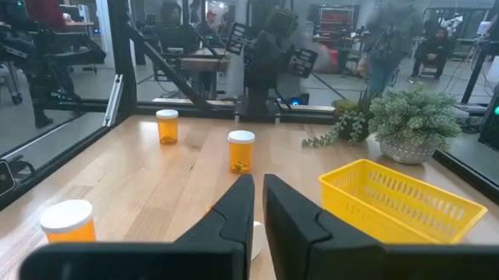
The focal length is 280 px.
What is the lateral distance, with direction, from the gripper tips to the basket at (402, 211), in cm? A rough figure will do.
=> Estimate: 23 centimeters to the right.
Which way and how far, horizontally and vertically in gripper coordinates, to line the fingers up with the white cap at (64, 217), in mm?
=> Move the gripper 163 millimeters to the left and 93 millimeters down.
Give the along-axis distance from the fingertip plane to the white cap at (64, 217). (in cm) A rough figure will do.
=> 12 centimeters ahead.
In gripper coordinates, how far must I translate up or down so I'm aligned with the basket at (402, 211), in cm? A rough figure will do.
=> The up/down move of the end effector in its own frame that lines it up with the basket at (402, 211) is 16 centimeters down.
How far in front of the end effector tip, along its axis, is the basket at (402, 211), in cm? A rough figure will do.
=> 23 centimeters along the approach axis.
